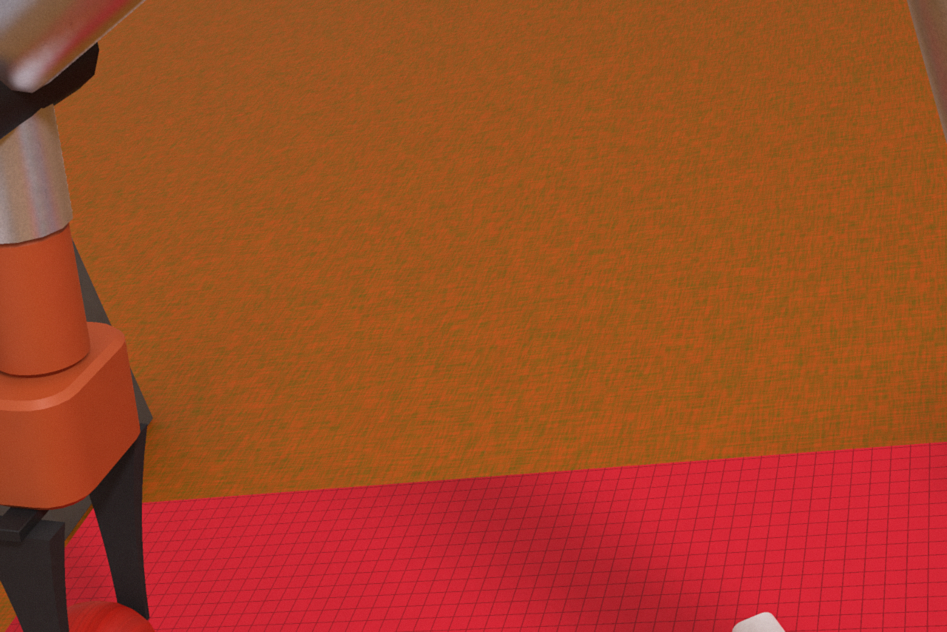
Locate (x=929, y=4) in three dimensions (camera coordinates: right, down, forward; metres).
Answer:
(0.102, -0.070, 0.347)

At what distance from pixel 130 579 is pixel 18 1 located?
1.070ft

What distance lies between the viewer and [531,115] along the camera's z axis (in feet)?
11.679

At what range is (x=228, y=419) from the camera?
2717mm

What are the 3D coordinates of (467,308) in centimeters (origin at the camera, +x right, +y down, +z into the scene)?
(-1.0, -1.3, 282.6)

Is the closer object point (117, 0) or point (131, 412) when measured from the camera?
point (117, 0)

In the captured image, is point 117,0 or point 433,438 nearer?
point 117,0

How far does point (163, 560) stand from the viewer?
101.7 centimetres

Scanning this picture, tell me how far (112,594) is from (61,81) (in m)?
0.479

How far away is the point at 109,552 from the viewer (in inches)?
29.75

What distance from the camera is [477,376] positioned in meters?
2.606

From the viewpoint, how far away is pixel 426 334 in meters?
2.786

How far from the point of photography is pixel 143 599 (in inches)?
30.11

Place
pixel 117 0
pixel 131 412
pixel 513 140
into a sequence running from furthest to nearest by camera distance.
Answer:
pixel 513 140, pixel 131 412, pixel 117 0

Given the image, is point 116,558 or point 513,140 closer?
point 116,558

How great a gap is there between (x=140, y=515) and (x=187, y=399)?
6.908 feet

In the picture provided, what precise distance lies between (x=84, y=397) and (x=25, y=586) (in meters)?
0.089

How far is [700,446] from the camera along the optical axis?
88.74 inches

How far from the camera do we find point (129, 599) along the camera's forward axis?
0.766m

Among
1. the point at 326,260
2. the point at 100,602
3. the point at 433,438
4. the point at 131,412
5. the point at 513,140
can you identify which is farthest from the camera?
the point at 513,140

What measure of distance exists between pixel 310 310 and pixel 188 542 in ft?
6.511

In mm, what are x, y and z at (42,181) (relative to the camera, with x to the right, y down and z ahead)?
(-172, -54, 618)

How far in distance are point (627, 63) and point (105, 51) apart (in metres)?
2.147
